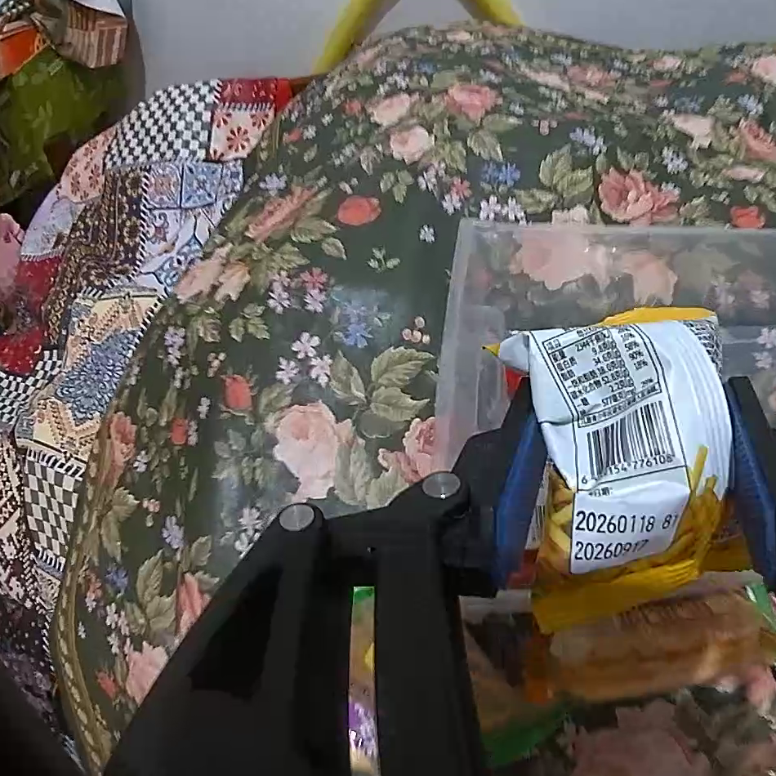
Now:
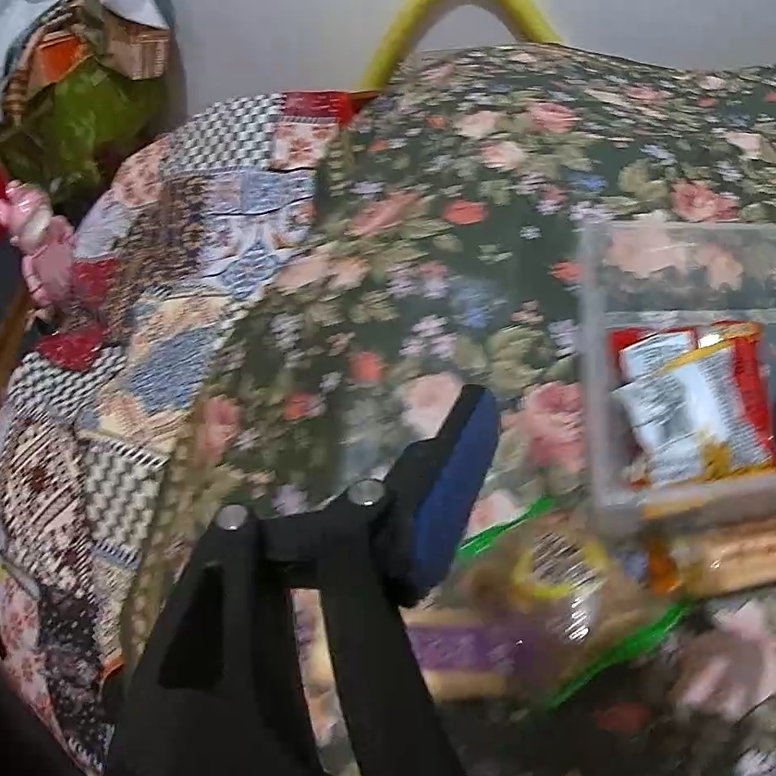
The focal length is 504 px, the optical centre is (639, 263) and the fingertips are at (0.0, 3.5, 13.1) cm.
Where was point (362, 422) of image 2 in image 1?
[230, 456]
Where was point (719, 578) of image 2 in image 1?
[610, 682]
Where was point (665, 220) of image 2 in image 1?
[585, 220]
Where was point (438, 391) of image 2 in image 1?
[311, 423]
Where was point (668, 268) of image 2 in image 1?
[585, 277]
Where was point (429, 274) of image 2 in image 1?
[309, 285]
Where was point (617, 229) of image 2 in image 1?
[525, 231]
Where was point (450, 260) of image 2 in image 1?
[333, 268]
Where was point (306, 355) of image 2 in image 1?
[187, 375]
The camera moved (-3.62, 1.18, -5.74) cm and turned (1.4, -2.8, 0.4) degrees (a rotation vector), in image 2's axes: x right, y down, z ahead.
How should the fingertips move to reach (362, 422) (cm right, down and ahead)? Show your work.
Same point in image 1: (230, 456)
Lens distortion: too large to triangulate
Depth by eye ~ 23.1 cm
Right of the camera ~ -14.9 cm
Down from the camera ~ 8.6 cm
From the fingertips = (right, down, depth) - fingertips = (-14.9, 8.6, 23.1) - (0.0, 3.5, 13.1) = (-14.9, 5.1, 10.0) cm
Would closing now pinch that exact spot? no
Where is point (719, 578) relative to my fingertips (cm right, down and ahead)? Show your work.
Same point in image 1: (610, 682)
Lens distortion: too large to triangulate
Depth by eye ~ 18.0 cm
Right of the camera ~ 3.4 cm
Down from the camera ~ 13.3 cm
From the fingertips = (right, down, depth) - fingertips = (3.4, 13.3, 18.0) - (0.0, 3.5, 13.1) = (3.4, 9.8, 4.9) cm
Would closing now pinch that exact spot? no
